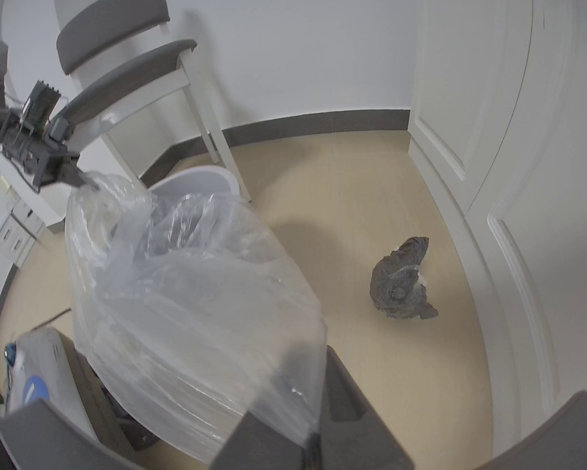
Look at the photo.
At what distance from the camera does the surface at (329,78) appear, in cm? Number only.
61.5
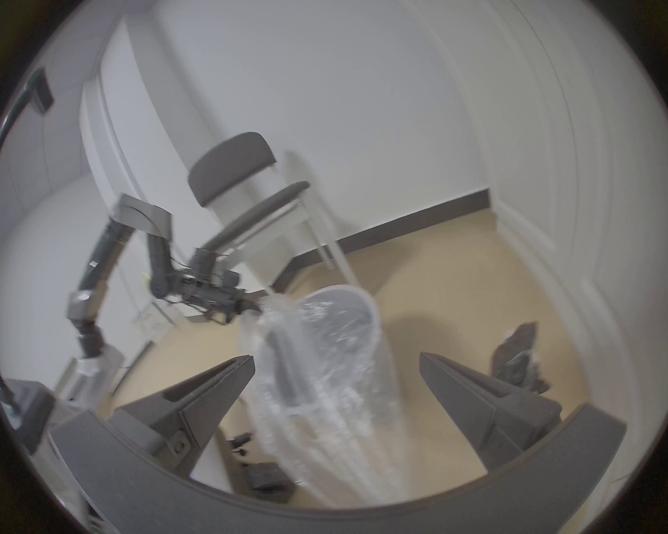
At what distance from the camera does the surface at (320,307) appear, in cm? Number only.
36.2
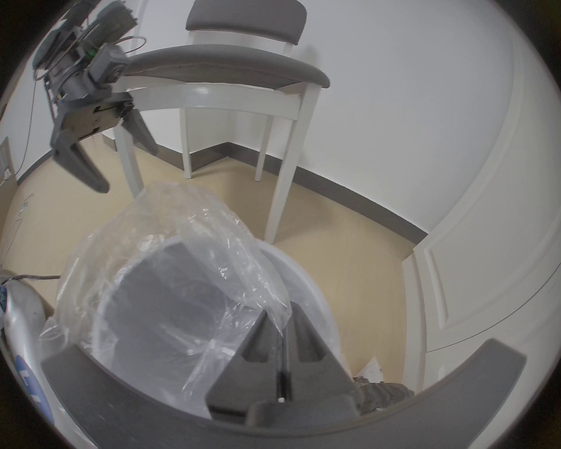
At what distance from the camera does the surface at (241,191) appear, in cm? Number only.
63.2
